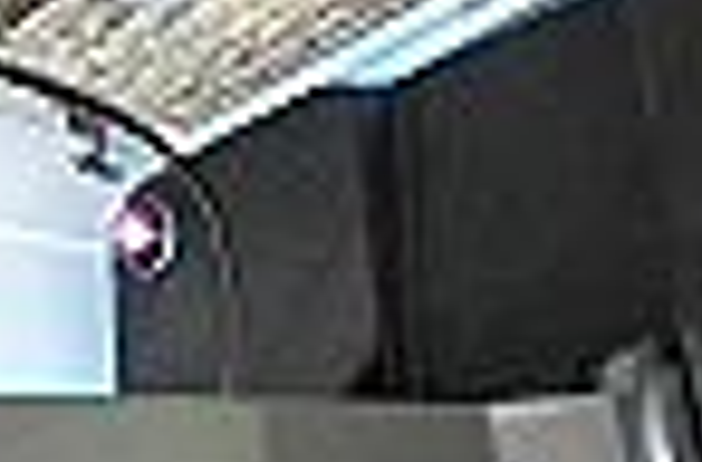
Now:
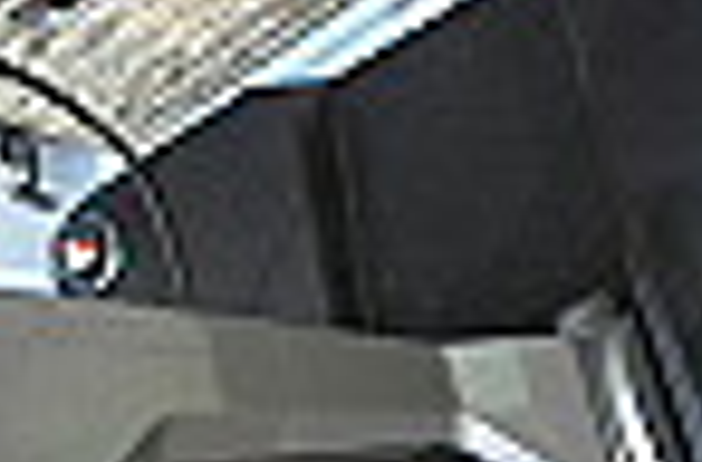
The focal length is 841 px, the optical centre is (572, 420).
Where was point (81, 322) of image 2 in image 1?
[144, 420]
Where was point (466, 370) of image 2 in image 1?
[505, 427]
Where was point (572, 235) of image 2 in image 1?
[623, 268]
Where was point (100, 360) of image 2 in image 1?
out of view
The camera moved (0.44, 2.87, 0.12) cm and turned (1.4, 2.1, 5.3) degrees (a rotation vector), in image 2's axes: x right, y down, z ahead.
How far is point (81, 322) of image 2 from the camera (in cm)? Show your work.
In image 1: (144, 420)
Lens distortion: small
Corrected for the turn = (144, 420) rotated by (-1.4, -2.1, -5.3) degrees = (107, 483)
Disparity in y = 483 - 322 = 161 px
Pixels from centre = 483 - 420 = 63 px
Depth = (focal length * move down - pixels from centre * move ahead) / disparity = (841 * 2.87 - 63 * 0.12) / 161 = (2413.67 - 7.56) / 161 = 2406.11 / 161 = 14.9 cm
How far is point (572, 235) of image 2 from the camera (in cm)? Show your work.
In image 1: (623, 268)
Lens distortion: small
Corrected for the turn = (623, 268) rotated by (-1.4, -2.1, -5.3) degrees = (579, 287)
Disparity in y = 287 - 235 = 52 px
Pixels from centre = 287 - 420 = -133 px
Depth = (focal length * move down - pixels from centre * move ahead) / disparity = (841 * 2.87 - (-133) * 0.12) / 52 = (2413.67 - (-15.96)) / 52 = 2429.63 / 52 = 46.7 cm
